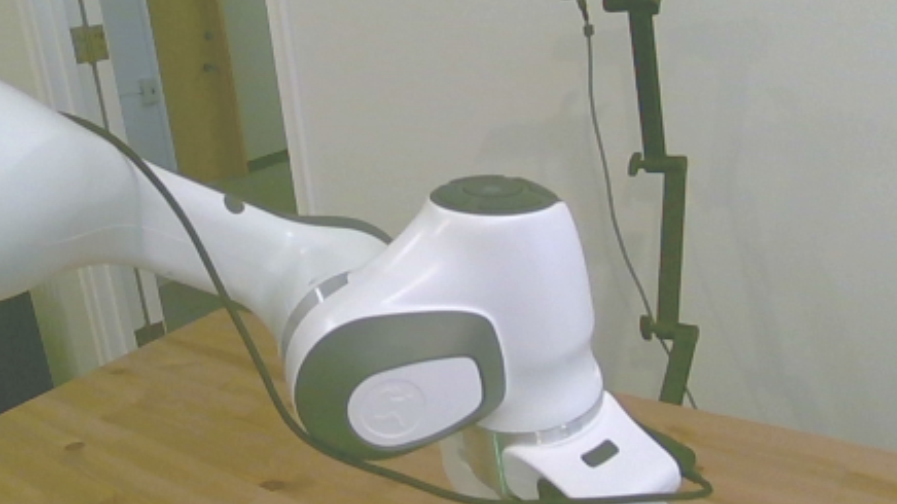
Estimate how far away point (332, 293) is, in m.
0.426
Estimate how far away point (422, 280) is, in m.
0.407
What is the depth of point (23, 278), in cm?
37.6
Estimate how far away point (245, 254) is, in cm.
49.4
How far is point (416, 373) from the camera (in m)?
0.395
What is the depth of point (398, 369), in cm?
39.3
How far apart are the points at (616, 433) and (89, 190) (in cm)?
30.9
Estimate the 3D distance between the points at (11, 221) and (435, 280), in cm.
20.1
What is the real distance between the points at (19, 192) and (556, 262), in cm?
25.9
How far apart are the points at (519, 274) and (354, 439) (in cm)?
11.7
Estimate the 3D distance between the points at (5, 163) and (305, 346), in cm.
16.6
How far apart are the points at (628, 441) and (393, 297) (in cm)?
15.7
